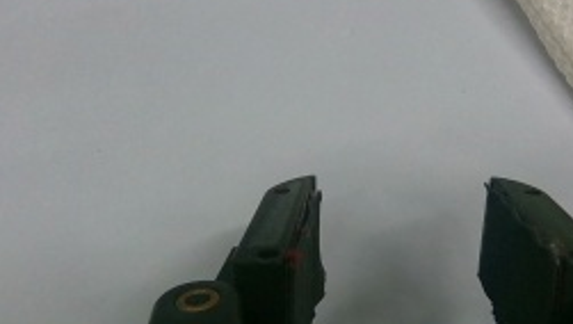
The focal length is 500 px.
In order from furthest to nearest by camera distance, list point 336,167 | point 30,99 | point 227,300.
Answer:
point 30,99
point 336,167
point 227,300

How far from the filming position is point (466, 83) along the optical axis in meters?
0.155

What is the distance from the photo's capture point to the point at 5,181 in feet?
0.488

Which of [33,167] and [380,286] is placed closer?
[380,286]

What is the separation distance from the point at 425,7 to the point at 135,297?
0.435 ft

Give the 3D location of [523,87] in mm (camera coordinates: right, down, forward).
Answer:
(76, -24, 152)

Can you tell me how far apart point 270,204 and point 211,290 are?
22mm

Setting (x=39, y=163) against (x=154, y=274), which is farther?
(x=39, y=163)

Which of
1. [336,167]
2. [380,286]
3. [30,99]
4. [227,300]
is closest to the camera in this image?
[227,300]

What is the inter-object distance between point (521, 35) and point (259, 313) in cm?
14.1

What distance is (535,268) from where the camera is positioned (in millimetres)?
72

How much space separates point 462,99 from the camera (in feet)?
0.497

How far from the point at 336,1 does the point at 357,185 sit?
77 mm

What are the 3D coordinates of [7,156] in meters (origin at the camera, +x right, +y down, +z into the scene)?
(-0.078, -0.001, 0.154)

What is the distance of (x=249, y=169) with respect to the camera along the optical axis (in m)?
0.144

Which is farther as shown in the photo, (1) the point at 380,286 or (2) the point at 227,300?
(1) the point at 380,286

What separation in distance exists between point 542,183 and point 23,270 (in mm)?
140

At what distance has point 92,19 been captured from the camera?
0.602ft

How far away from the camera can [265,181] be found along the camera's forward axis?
0.141 m

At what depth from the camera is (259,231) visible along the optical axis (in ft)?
0.267

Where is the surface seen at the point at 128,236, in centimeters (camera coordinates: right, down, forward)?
(-4.1, 2.0, 13.6)

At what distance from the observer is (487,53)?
16.1 cm

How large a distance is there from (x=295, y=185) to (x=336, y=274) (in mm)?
38
